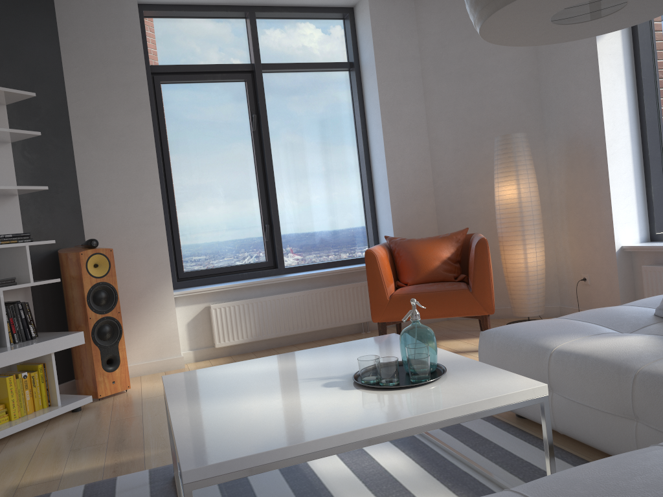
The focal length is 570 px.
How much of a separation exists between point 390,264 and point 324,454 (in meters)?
3.08

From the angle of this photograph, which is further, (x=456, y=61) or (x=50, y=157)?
(x=456, y=61)

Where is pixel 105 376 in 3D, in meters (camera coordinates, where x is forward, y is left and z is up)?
(3.85, 1.52, -0.86)

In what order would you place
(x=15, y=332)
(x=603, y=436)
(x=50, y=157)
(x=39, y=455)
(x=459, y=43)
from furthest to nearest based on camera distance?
(x=459, y=43) → (x=50, y=157) → (x=15, y=332) → (x=39, y=455) → (x=603, y=436)

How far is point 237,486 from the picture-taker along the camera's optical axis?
2.27m

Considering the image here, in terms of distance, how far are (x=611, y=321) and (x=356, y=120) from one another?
346 centimetres

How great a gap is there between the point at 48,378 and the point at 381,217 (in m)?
3.06

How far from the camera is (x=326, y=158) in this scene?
5434mm

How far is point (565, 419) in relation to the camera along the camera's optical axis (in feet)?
7.37

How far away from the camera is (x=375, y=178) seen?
17.6 feet

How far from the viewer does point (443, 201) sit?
17.2 feet

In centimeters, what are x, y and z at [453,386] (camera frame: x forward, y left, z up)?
(183, -39, -44)

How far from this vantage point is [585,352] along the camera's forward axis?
2176mm

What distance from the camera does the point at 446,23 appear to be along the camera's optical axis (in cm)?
510

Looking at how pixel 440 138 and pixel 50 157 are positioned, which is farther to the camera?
pixel 440 138

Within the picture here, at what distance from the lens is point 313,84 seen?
5.39 metres

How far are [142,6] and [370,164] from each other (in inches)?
93.7

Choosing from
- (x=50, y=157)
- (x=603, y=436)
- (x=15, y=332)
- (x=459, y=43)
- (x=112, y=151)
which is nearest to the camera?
(x=603, y=436)

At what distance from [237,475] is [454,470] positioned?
1073 mm

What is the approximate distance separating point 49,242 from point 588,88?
13.0 ft

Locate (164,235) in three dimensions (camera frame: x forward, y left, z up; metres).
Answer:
(4.51, 1.31, 0.10)

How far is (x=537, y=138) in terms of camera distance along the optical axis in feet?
15.9

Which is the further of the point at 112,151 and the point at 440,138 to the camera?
the point at 440,138
